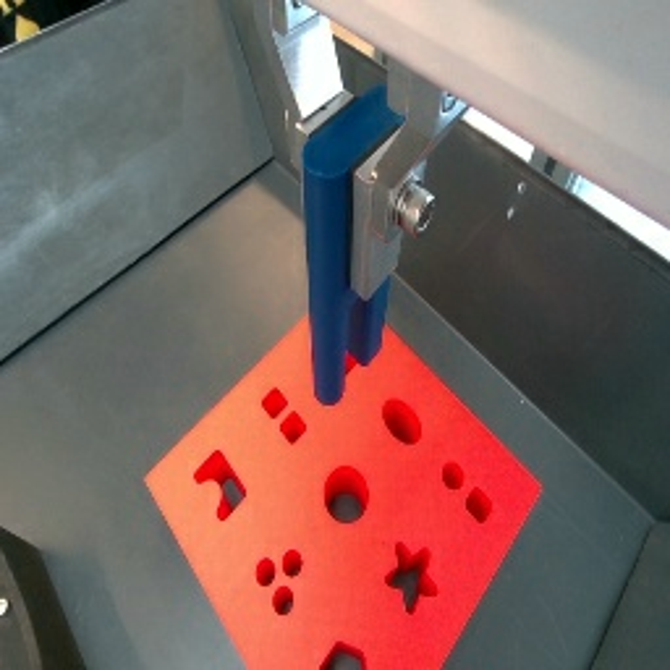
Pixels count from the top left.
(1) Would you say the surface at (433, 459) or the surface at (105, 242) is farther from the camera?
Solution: The surface at (105, 242).
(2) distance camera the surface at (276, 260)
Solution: 50.1cm.
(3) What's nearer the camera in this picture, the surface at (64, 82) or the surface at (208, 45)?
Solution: The surface at (64, 82).
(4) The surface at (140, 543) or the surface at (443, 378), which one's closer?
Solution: The surface at (140, 543).
